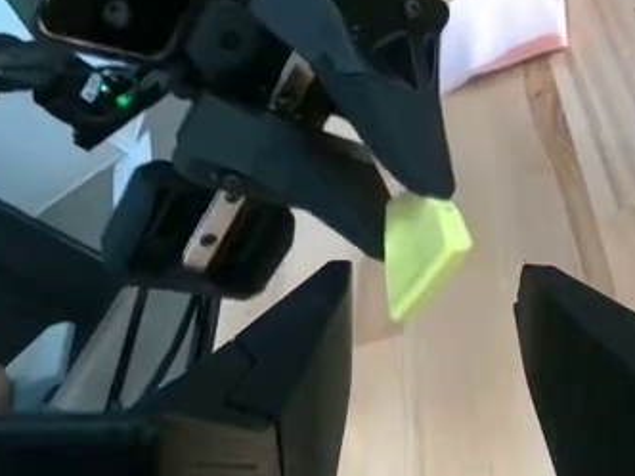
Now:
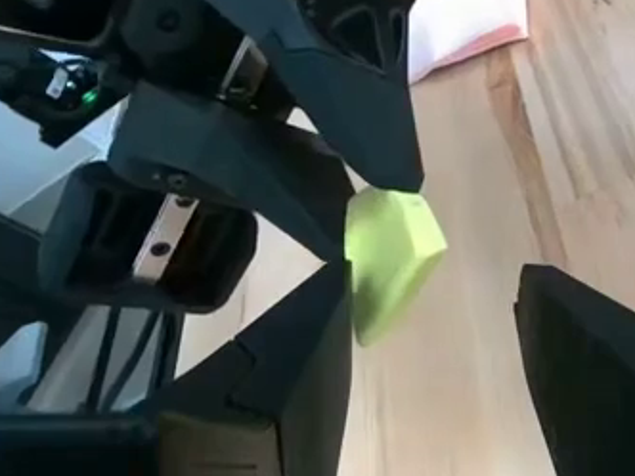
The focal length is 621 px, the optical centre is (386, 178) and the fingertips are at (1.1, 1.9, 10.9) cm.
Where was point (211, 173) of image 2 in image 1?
[264, 174]
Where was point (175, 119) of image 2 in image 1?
[232, 126]
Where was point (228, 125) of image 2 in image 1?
[279, 133]
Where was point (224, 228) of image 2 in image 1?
[262, 223]
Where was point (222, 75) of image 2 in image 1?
[272, 87]
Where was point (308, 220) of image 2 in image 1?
[354, 219]
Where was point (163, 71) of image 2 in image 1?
[221, 83]
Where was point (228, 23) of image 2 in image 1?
[282, 44]
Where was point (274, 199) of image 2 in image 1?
[321, 200]
